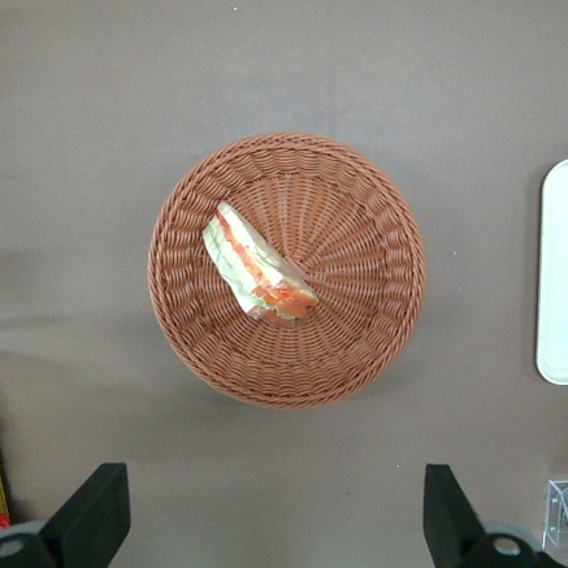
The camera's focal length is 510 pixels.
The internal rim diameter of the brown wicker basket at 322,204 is 27.4 centimeters.
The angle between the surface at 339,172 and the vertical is 31°.
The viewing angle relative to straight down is 9°.
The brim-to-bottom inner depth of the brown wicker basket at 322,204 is 4.5 centimeters.
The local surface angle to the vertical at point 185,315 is 33°.
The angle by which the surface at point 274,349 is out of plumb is 86°.
